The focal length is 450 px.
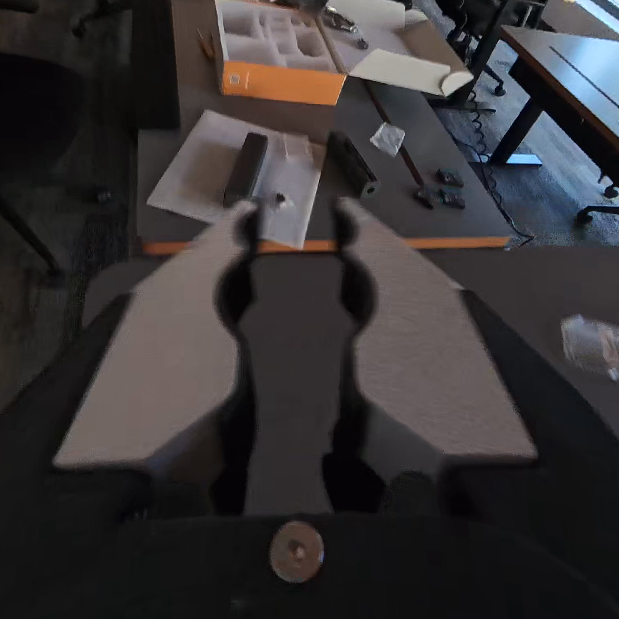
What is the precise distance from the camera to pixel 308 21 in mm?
1129

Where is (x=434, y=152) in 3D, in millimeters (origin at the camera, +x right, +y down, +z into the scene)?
(306, -387, 1046)

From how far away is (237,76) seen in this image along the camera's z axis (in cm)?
93.6

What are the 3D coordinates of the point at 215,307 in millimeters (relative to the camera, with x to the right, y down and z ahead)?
(-19, -1, 91)

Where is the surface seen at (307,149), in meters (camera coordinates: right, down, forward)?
(-0.004, -0.348, 0.921)

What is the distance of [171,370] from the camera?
0.079 metres

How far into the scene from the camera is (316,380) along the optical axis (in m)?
0.259

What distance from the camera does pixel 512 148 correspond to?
2243mm

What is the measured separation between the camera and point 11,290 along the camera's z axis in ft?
4.436

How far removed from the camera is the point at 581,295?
34.7 cm

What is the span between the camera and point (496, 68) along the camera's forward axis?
120.80 inches

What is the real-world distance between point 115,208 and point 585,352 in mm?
1625

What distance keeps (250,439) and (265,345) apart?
0.052m

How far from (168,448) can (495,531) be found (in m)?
0.044

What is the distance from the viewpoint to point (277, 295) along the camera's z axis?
283mm
